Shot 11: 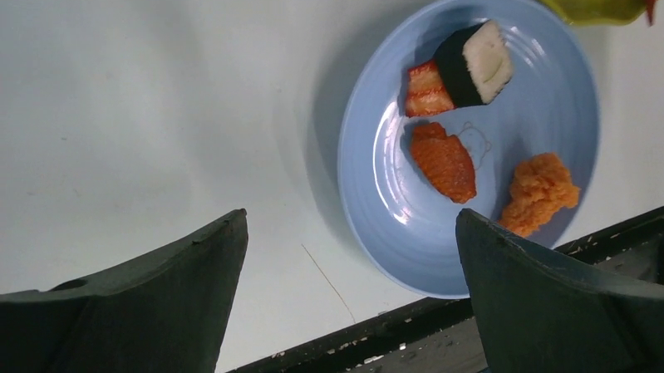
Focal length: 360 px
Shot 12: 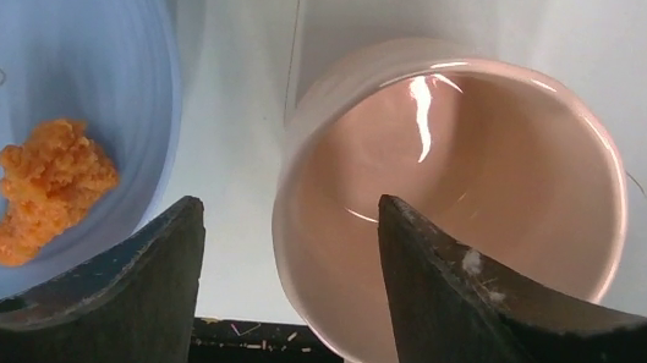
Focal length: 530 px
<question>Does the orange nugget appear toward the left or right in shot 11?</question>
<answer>Right</answer>
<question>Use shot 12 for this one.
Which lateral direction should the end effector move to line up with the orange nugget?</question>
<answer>Left</answer>
